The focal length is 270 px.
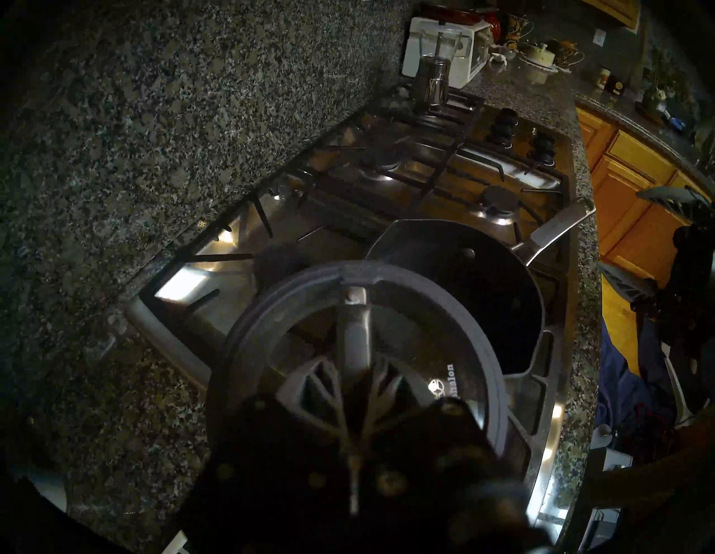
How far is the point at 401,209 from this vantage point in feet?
1.307

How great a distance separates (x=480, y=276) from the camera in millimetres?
267

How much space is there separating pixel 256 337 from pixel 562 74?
1.934 meters

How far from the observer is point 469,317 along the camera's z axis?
0.139 m

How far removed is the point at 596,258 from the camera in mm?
403

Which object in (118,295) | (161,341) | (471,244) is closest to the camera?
(471,244)

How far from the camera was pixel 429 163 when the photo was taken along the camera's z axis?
1.590 ft

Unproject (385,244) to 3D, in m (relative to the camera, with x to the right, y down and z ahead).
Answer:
(0.027, -0.030, 0.246)

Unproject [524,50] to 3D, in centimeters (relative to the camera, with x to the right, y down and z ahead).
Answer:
(95.0, -129.2, 124.6)

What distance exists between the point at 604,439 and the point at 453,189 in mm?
1264

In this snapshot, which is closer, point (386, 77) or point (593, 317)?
point (593, 317)

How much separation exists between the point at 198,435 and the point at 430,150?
57.8cm

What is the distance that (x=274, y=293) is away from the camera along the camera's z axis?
0.144 metres

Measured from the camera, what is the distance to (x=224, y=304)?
309 millimetres

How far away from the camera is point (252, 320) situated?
0.137 metres

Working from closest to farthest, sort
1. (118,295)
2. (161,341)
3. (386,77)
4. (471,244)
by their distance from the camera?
(471,244)
(161,341)
(118,295)
(386,77)

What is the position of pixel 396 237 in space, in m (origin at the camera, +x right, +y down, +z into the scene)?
(0.037, -0.038, 0.250)

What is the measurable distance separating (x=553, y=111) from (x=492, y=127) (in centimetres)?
43.5

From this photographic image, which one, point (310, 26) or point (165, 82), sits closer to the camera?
point (165, 82)

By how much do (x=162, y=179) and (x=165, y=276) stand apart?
133mm

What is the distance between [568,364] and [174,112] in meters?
0.581

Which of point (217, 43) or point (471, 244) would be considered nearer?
point (471, 244)

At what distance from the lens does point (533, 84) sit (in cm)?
94.6
